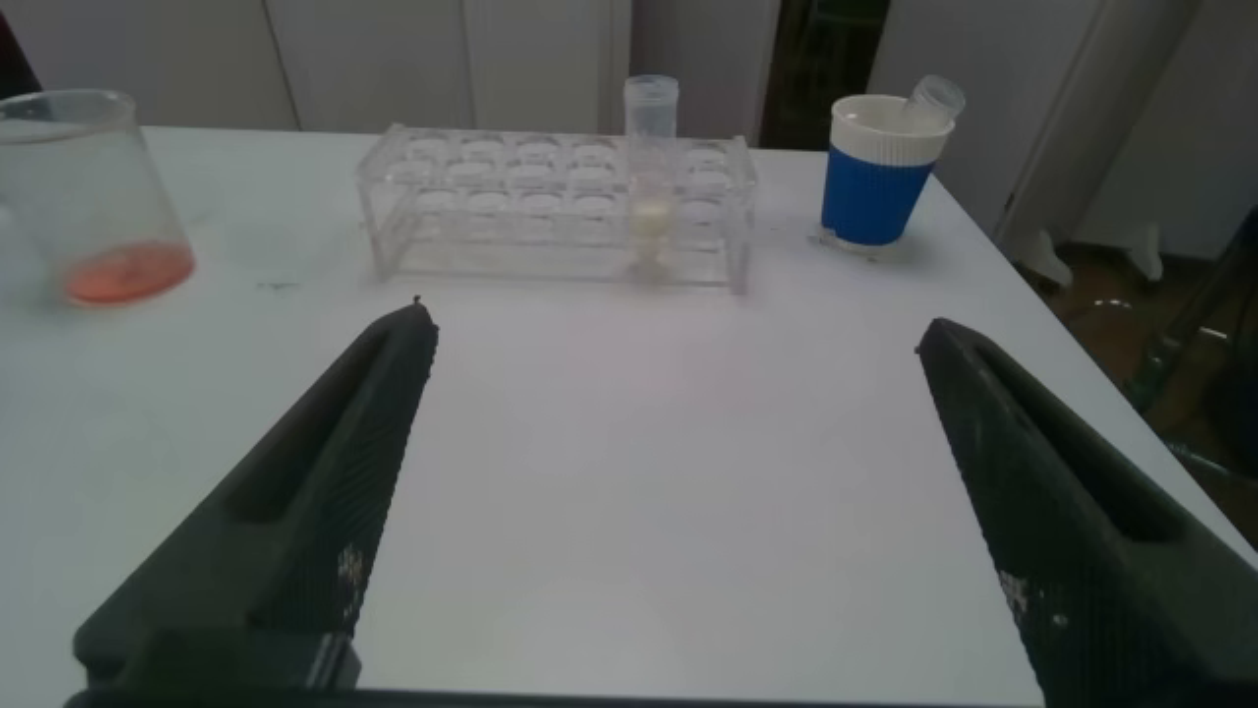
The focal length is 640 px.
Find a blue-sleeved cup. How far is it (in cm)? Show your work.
Pixel: (885, 146)
Opposite edges: (839, 243), (901, 98)
Apparent size = √((901 - 839)² + (243 - 98)²) = 158 px
Physical size ≈ 10.5 cm
Depth = focal length · physical size / apparent size = 640 · 10.5 / 158 = 42.5 cm
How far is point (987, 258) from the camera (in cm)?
46.2
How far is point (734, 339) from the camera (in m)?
0.378
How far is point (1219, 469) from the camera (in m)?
1.152
